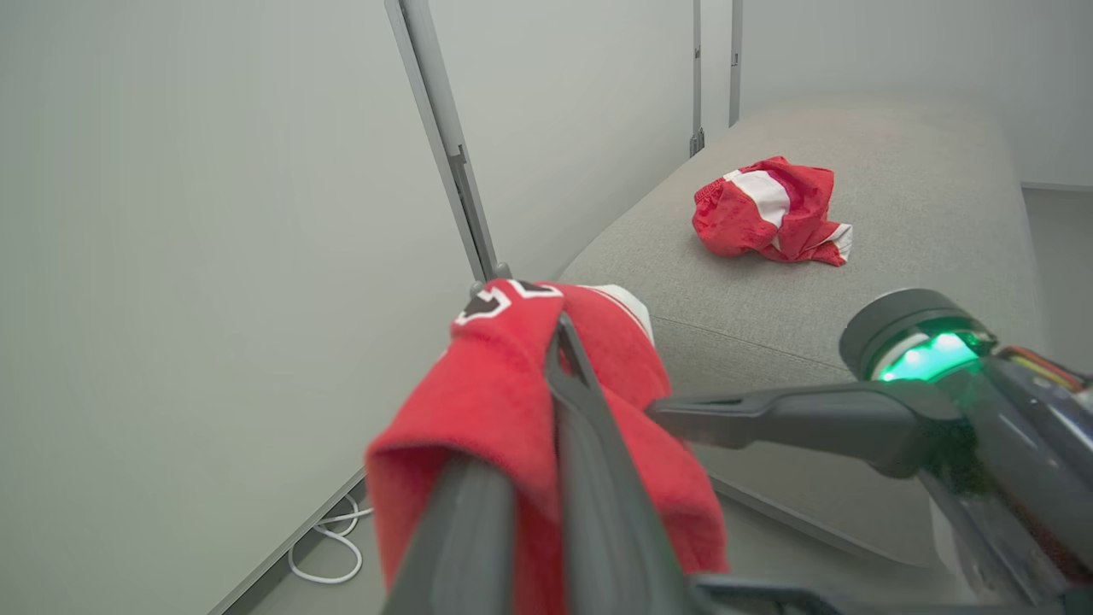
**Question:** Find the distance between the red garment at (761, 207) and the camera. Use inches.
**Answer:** 18.3 in.

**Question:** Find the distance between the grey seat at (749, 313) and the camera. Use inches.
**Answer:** 18.1 in.

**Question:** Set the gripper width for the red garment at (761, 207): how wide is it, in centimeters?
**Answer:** 14.9 cm.

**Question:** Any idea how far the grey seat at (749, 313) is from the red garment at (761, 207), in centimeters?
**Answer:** 11.9 cm.

